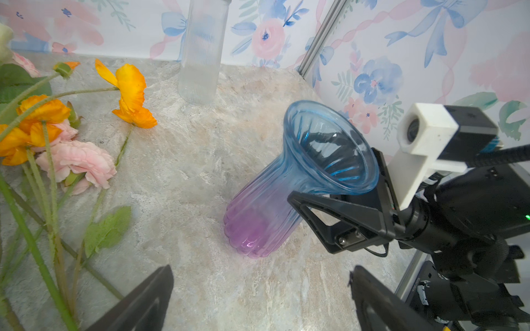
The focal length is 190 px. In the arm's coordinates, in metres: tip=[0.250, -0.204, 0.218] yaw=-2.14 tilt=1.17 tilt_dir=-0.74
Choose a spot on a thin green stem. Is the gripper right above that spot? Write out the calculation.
Thin green stem: at (58, 301)
Spot straight below the gripper: (201, 309)
Offset right in the picture: about -0.150 m
Offset up in the picture: about 0.004 m
Picture right, in the arm's axes = (cos(yaw), sin(yaw)) = (cos(-2.14), sin(-2.14)) = (-0.539, -0.842)
Picture up, in the arm's axes = (-sin(yaw), cos(yaw)) = (0.842, -0.539)
Move = offset right * picture right + offset up * picture up = -0.150 * (-0.539, -0.842) + 0.004 * (0.842, -0.539) = (0.084, 0.124) m
Goal = tip + move = (0.250, -0.204) + (0.084, 0.124) = (0.334, -0.080) m
Length of the move = sqrt(0.084^2 + 0.124^2) = 0.150 m
Lined up (within 0.02 m)? 0.150 >= 0.02, so no
